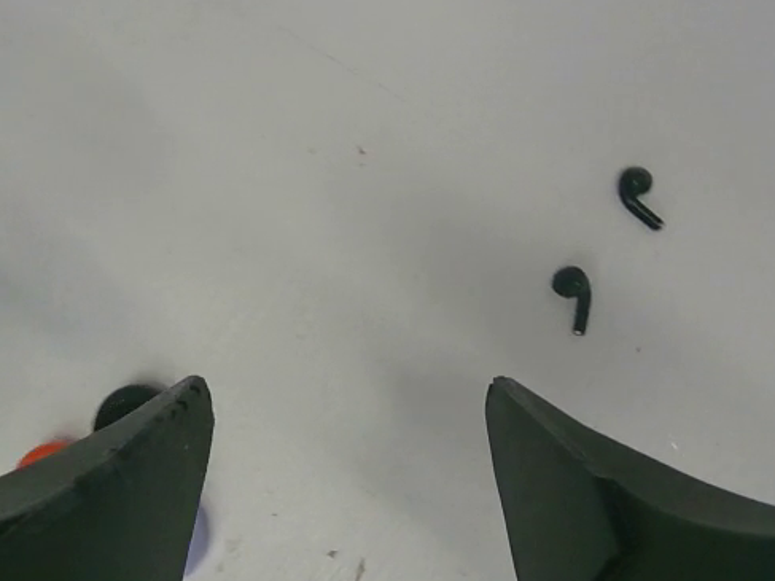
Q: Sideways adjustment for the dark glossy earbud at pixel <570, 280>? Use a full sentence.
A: Compared with the fingertips, the dark glossy earbud at pixel <570, 280> sits off to the side by 4.1 inches to the right.
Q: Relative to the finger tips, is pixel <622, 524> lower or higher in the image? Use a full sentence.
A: In the image, pixel <622, 524> appears lower than the finger tips.
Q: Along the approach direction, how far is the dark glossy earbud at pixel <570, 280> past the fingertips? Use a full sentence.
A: The forward distance from the fingertips along the gripper's axis to the dark glossy earbud at pixel <570, 280> is 4.7 inches.
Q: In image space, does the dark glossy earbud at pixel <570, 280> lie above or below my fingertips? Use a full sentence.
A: In the picture, the dark glossy earbud at pixel <570, 280> is above the fingertips.
